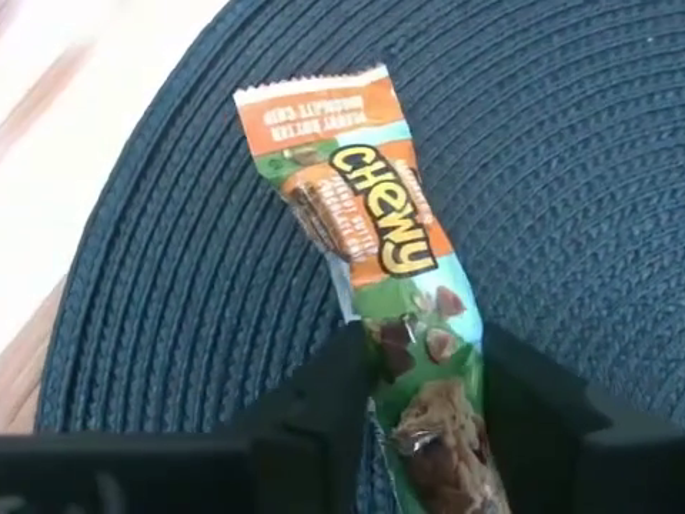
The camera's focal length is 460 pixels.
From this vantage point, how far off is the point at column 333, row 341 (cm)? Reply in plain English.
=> The point at column 333, row 341 sits about 9.2 cm away.
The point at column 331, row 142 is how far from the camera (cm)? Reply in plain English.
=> About 10.5 cm from the camera.
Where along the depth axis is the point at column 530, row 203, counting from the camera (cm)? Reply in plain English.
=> That's 12.0 cm.
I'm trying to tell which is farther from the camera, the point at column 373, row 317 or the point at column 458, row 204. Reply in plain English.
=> I think the point at column 458, row 204.
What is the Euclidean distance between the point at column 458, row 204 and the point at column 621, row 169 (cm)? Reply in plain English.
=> Straight line: 4.5 cm.
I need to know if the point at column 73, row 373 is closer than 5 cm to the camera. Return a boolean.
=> false
